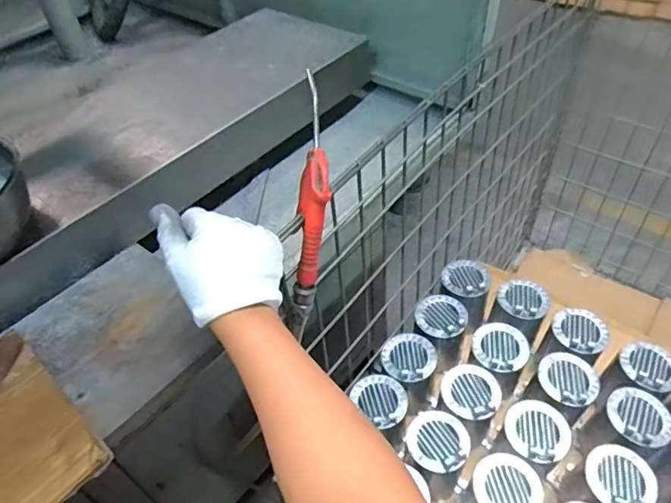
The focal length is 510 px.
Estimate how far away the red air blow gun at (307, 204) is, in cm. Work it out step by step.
Edge pixels: (314, 78), (292, 333)
True span ≈ 25.6 cm
Span in pixels = sqrt((314 - 292)^2 + (333 - 78)^2) = 256 px
Distance from the camera = focal length * true span / span in pixels = 510 * 25.6 / 256 = 51.0 cm
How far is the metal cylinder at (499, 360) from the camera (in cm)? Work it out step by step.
Edge pixels: (472, 334), (518, 380)
True span ≈ 10.7 cm
Span in pixels = sqrt((518 - 472)^2 + (380 - 334)^2) = 65 px
Distance from the camera = focal length * true span / span in pixels = 510 * 10.7 / 65 = 84.0 cm
